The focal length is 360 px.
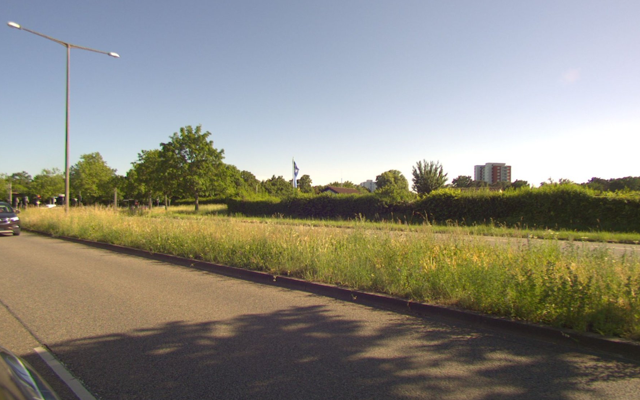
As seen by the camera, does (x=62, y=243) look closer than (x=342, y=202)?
Yes

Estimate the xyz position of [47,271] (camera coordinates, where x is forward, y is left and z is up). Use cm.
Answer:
(819, 623, -159)

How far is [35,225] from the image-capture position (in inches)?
826

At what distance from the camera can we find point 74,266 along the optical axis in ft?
29.2

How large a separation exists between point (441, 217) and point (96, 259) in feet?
78.4

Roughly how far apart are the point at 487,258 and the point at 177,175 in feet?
157

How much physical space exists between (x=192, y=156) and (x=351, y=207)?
2618 cm

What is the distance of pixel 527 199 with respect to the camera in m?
24.4

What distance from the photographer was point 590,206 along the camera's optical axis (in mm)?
22280

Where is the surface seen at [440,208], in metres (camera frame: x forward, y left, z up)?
(28.02, -9.30, -0.65)

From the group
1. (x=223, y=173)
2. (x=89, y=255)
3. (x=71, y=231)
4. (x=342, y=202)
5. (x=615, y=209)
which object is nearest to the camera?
(x=89, y=255)

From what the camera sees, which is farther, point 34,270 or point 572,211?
point 572,211

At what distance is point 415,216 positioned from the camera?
29576 mm

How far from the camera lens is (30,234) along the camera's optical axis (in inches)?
753

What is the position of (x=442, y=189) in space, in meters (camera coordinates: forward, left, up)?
(33.26, -11.21, 0.96)

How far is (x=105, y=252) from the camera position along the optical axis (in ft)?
39.0

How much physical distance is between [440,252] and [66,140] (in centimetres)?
2579

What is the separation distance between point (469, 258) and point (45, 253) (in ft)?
41.1

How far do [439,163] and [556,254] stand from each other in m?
28.7

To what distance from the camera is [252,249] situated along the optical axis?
852 cm

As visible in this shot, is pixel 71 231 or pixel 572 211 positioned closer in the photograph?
pixel 71 231

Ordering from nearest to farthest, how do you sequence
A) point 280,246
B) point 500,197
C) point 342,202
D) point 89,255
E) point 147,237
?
point 280,246 < point 89,255 < point 147,237 < point 500,197 < point 342,202

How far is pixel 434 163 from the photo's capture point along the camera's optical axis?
108 ft
